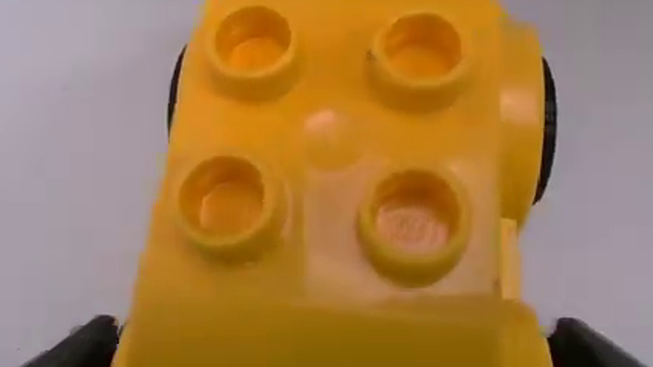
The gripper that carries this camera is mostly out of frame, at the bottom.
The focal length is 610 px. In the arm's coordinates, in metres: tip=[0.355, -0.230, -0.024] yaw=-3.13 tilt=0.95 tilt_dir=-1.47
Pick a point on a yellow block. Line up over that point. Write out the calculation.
Yellow block: at (332, 340)
Where the gripper would land: (332, 352)
Error right in the picture ≈ 0.005 m
Error up in the picture ≈ -0.004 m
Picture right, in the arm's axes = (cos(yaw), sin(yaw)) = (cos(-3.13), sin(-3.13)) = (-1.000, -0.012)
Picture up, in the arm's axes = (-sin(yaw), cos(yaw)) = (0.012, -1.000)
Move = error right · picture right + error up · picture up = 0.005 · (-1.000, -0.012) + (-0.004) · (0.012, -1.000) = (-0.005, 0.004) m
Goal = tip + move = (0.355, -0.230) + (-0.005, 0.004) = (0.350, -0.226) m
Distance to move = √((-0.005)² + 0.004²) = 0.006 m
Already lined up (within 0.02 m)? 0.006 < 0.02, so yes
